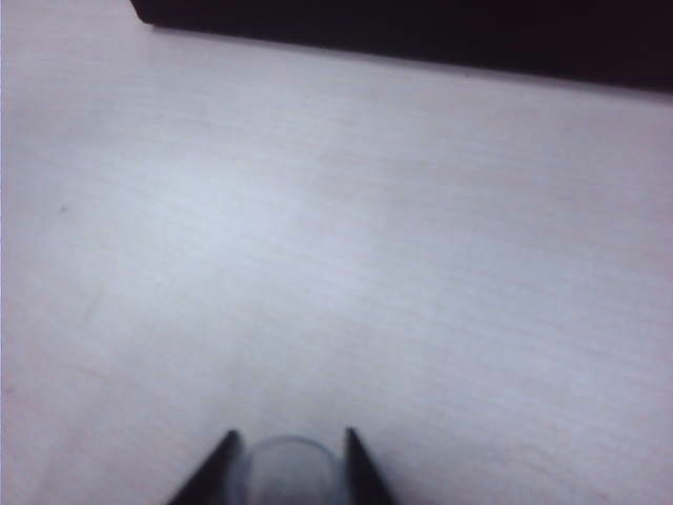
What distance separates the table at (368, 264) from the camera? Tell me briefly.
Its depth is about 5.0 inches.
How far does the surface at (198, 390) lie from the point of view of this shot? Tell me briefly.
Somewhere near 4.8 inches.
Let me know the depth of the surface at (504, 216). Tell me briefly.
Depth: 5.0 inches.
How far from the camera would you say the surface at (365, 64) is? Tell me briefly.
Estimated at 6.5 inches.
